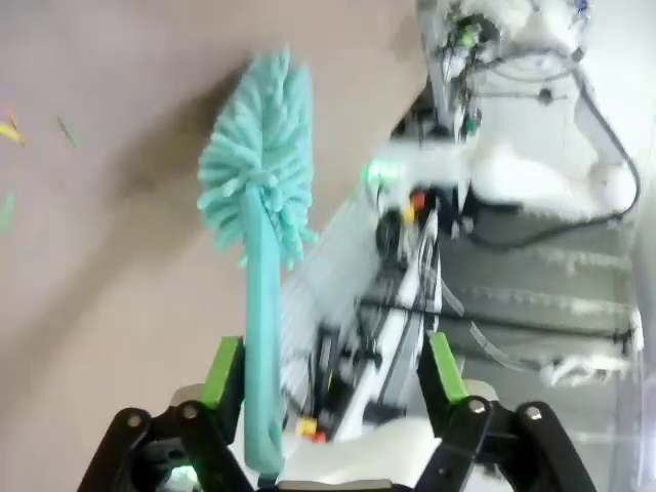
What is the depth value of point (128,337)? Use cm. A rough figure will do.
28 cm
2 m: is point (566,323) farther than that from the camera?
yes
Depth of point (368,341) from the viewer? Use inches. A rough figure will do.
38 in
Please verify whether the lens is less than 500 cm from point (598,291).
yes
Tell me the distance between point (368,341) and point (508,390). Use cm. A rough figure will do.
223 cm
